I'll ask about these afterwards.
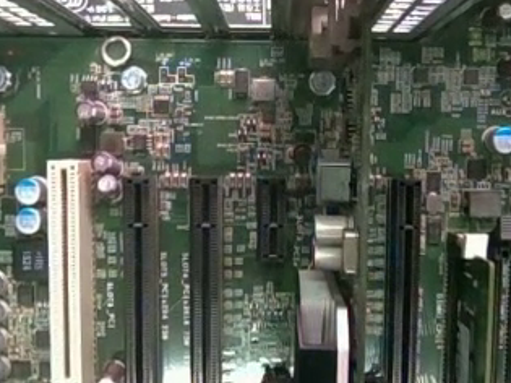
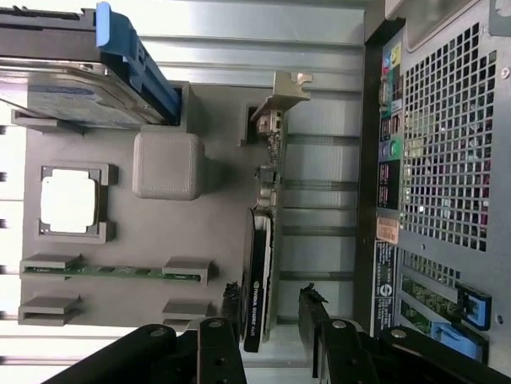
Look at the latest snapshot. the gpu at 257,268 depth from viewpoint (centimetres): 20.8
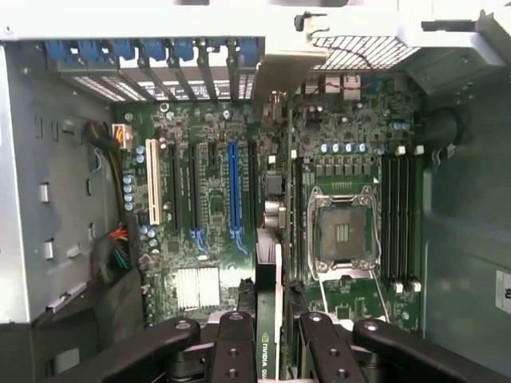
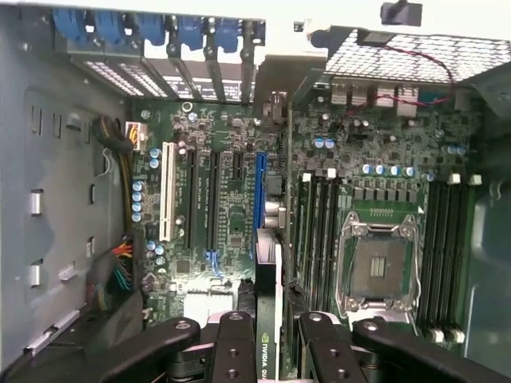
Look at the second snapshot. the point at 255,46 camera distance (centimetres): 28.6
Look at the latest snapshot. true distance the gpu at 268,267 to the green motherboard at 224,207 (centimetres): 16.1
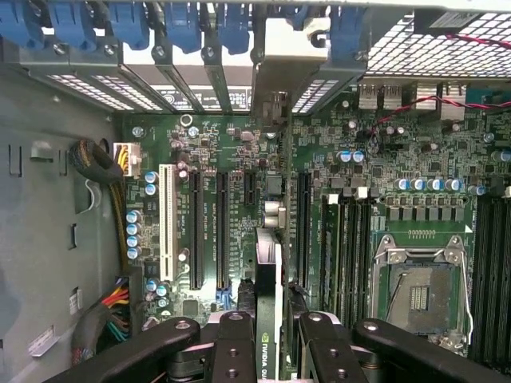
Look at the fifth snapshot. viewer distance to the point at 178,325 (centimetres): 9.8
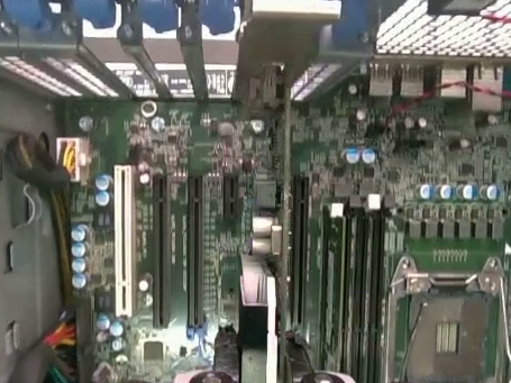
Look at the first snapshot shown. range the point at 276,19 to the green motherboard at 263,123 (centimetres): 3.9
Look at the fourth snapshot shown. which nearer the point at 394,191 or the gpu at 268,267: gpu at 268,267
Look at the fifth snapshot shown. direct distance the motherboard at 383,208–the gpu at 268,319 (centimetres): 15.5
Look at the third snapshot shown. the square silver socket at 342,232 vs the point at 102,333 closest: point at 102,333
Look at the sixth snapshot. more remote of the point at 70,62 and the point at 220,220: point at 220,220
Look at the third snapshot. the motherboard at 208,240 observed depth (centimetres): 33.5
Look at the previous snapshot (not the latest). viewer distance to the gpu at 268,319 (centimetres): 12.9
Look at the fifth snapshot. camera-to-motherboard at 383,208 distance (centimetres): 24.5
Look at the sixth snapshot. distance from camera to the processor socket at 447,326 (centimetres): 27.6
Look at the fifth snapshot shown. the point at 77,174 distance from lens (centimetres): 18.7
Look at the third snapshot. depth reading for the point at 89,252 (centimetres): 26.5
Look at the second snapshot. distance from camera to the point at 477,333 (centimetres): 15.2
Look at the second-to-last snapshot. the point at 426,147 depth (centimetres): 23.7
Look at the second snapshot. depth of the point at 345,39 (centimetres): 28.7
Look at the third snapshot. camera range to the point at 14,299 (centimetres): 18.6
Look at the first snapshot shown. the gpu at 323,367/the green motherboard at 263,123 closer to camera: gpu
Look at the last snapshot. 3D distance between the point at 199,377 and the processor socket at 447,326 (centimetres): 21.9
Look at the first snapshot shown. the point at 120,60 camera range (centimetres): 20.0
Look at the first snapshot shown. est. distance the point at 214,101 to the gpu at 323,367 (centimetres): 10.0
